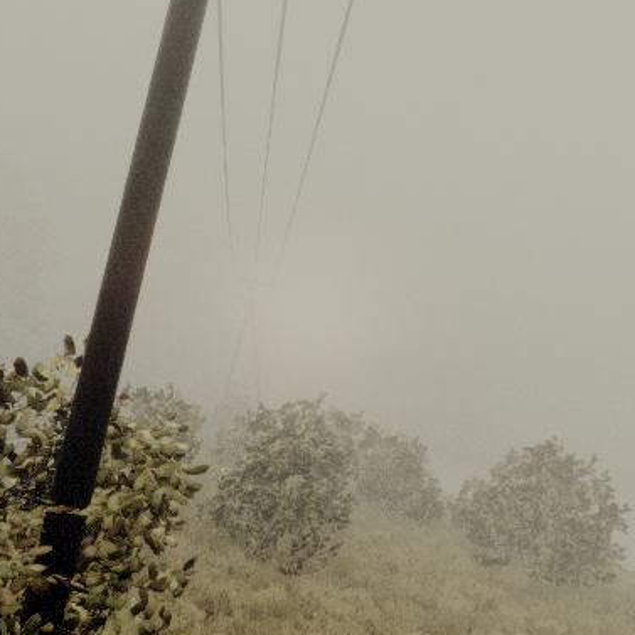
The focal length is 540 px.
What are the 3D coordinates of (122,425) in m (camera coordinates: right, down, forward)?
(-1.54, 0.86, 4.02)

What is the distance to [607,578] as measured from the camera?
517 inches

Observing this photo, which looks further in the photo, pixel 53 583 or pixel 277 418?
pixel 277 418

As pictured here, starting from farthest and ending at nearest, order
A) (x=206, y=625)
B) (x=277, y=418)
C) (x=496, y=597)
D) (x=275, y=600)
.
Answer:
(x=277, y=418) → (x=496, y=597) → (x=275, y=600) → (x=206, y=625)

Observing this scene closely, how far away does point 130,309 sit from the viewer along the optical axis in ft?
11.9

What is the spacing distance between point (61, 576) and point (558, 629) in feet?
32.4

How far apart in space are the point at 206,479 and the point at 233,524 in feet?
22.3

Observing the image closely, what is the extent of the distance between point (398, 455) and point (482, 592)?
20.0ft

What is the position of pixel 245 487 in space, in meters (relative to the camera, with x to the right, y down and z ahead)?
(-1.47, 3.46, 10.37)

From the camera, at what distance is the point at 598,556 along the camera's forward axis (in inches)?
529

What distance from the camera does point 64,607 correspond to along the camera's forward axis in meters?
3.35

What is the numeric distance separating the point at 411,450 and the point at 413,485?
1317mm

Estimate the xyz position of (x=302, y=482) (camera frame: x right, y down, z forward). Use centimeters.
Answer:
(-33, 338, 1053)

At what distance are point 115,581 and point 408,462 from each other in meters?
15.7

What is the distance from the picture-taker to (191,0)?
390 cm

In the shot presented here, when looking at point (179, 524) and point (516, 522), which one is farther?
point (516, 522)

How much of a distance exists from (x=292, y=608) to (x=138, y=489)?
5.43 m

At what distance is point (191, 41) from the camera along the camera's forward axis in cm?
391

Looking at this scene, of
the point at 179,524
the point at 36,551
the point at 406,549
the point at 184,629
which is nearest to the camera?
the point at 36,551

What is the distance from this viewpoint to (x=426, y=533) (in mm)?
15631

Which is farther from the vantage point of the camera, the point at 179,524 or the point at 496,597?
the point at 496,597

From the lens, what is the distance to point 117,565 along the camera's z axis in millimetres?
3550
